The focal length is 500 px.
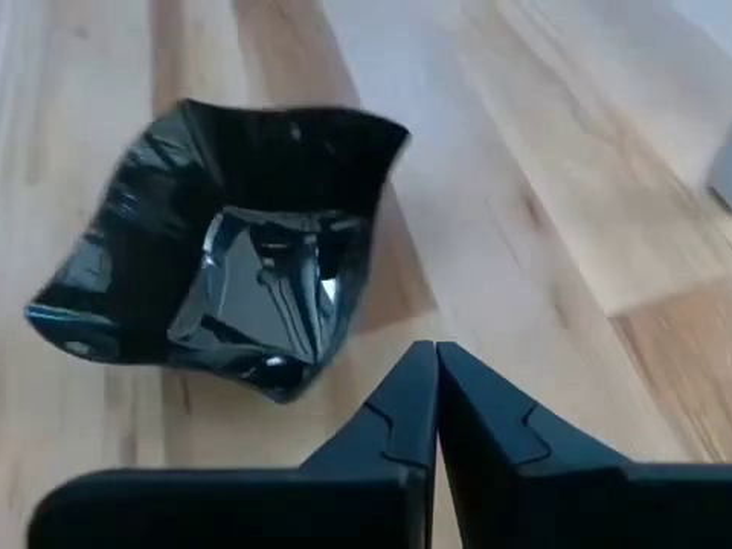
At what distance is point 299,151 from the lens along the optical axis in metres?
0.153

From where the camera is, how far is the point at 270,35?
24.0 centimetres

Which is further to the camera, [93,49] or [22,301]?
[93,49]

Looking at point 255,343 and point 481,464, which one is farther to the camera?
point 255,343

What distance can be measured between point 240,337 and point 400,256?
0.057m

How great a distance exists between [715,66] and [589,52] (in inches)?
1.79

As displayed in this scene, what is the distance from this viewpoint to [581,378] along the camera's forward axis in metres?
0.131

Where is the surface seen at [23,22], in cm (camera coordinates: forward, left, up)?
(29.2, 19.5, 14.4)

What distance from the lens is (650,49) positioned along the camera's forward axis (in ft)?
0.613

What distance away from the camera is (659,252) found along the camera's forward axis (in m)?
0.144

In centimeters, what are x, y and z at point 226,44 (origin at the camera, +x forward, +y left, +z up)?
(24.3, 6.7, 11.1)

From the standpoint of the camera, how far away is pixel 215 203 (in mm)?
158

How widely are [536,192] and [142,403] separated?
142 mm

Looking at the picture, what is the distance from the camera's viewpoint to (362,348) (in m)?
0.149

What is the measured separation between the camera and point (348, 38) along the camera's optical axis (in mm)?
227

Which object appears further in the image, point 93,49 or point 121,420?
point 93,49

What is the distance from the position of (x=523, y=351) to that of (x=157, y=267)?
10.9cm
